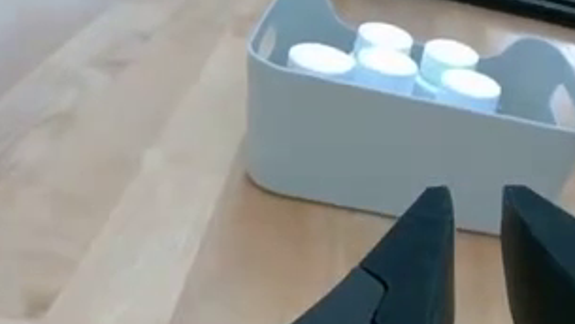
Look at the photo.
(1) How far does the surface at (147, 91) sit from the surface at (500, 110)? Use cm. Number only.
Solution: 25.2
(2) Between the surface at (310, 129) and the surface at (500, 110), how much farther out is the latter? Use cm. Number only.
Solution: 12.0
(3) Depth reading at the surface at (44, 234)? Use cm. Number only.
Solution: 31.2
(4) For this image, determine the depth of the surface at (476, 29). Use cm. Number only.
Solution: 63.5
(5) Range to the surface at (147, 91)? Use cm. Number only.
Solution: 42.9
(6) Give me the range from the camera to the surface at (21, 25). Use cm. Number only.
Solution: 47.9
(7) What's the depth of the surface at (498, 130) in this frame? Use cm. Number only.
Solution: 30.6
